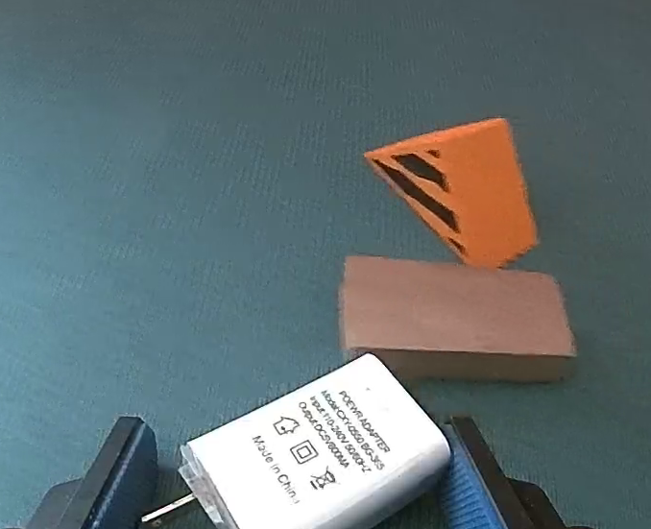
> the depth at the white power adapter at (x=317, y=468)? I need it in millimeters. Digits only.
100
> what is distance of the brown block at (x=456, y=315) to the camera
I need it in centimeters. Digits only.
14.3
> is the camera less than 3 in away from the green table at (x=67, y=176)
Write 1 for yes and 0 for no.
0
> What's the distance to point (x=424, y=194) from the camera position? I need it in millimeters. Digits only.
177
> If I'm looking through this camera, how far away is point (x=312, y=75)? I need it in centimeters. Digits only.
23.0
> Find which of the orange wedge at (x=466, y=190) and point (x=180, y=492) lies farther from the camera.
orange wedge at (x=466, y=190)
